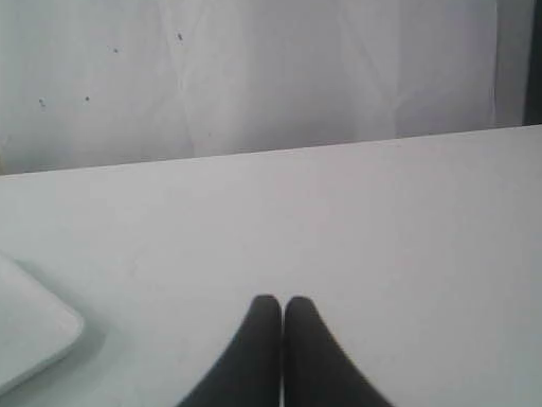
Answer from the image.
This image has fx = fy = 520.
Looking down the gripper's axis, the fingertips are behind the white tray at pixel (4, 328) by 29.3 centimeters.
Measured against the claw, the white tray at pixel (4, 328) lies left.
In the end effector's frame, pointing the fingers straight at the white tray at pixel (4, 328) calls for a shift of 23.2 centimeters to the left and 18.1 centimeters down.
